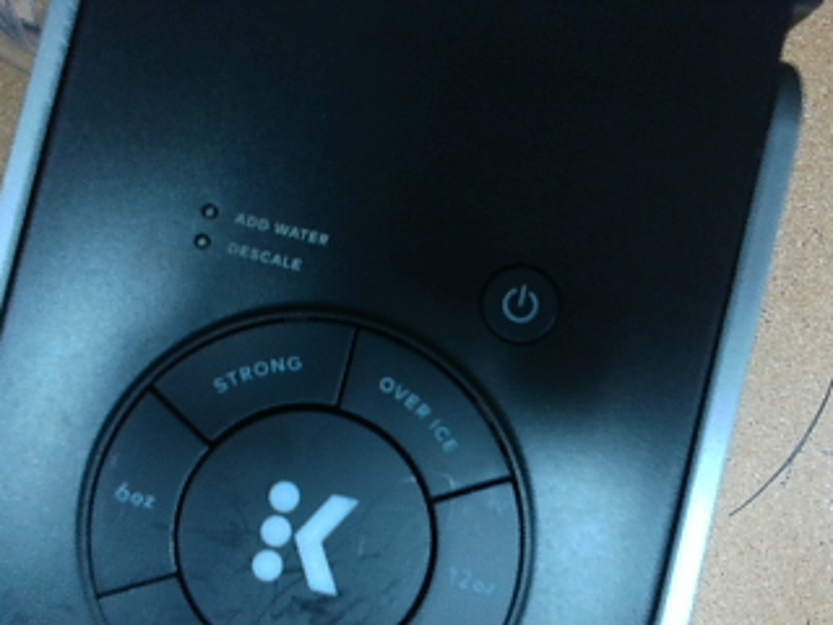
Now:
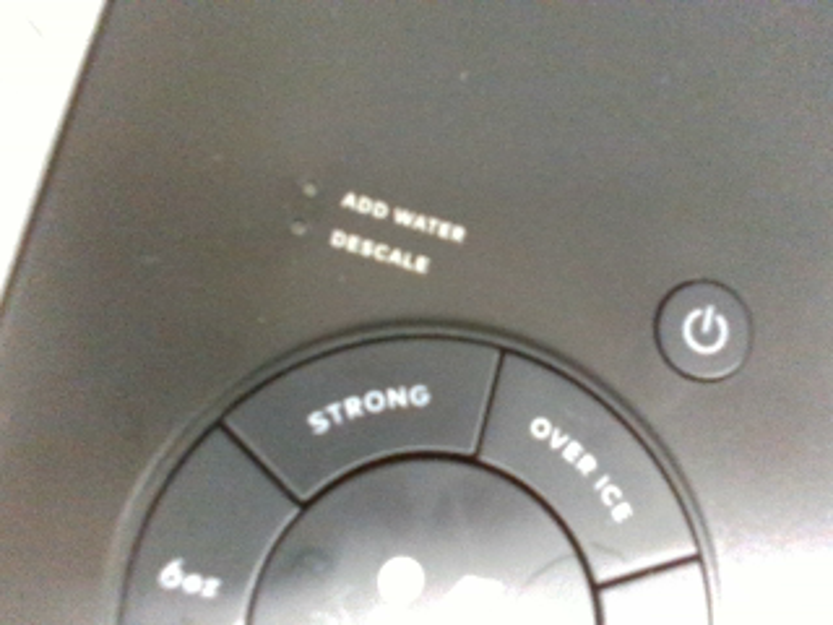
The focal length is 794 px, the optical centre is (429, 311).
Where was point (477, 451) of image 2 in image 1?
[339, 403]
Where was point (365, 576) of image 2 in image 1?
[258, 494]
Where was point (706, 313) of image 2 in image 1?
[521, 291]
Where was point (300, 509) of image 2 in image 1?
[209, 447]
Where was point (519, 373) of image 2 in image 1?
[370, 344]
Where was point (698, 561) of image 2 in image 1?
[512, 481]
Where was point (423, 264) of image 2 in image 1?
[296, 264]
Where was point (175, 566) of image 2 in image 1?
[124, 487]
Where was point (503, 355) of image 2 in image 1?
[358, 331]
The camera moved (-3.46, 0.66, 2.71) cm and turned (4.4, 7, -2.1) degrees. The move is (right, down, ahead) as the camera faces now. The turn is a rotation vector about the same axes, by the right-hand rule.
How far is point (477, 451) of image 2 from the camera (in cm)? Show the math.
Match in image 1: (339, 403)
Lens distortion: small
Corrected for the turn = (339, 403) rotated by (-4.4, -7, 2.1) degrees = (233, 463)
Shift in x = 233 - 477 = -244 px
Pixels from centre = 233 - 429 = -196 px
Depth = (focal length * move right - pixels from centre * move ahead) / shift = (794 * (-3.46) - (-196) * 2.71) / (-244) = (-2747.24 - (-531.16)) / (-244) = -2216.08 / (-244) = 9.1 cm
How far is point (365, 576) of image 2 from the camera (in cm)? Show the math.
Match in image 1: (258, 494)
Lens distortion: small
Corrected for the turn = (258, 494) rotated by (-4.4, -7, 2.1) degrees = (140, 559)
Shift in x = 140 - 365 = -225 px
Pixels from centre = 140 - 429 = -289 px
Depth = (focal length * move right - pixels from centre * move ahead) / shift = (794 * (-3.46) - (-289) * 2.71) / (-225) = (-2747.24 - (-783.19)) / (-225) = -1964.05 / (-225) = 8.7 cm
